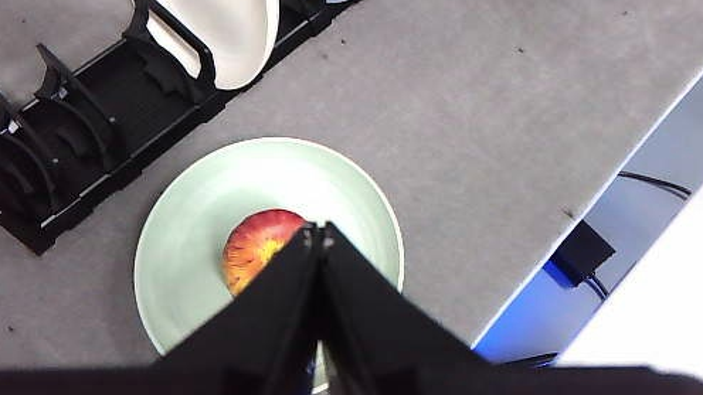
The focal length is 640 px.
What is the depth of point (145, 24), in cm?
57.9
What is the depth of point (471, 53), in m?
0.603
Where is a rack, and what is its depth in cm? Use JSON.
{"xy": [50, 156], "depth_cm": 46.9}
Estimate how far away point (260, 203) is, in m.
0.529
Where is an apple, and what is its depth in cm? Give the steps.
Position in the image: (265, 232)
Edge pixels: (224, 274), (284, 210)
Span in the image = √((284 - 224)² + (274 - 210)²) = 88 px
Actual span ≈ 6.3 cm
Depth = focal length · actual span / span in the image = 640 · 6.3 / 88 = 45.8 cm
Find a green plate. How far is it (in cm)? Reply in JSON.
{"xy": [255, 176], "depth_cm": 53.5}
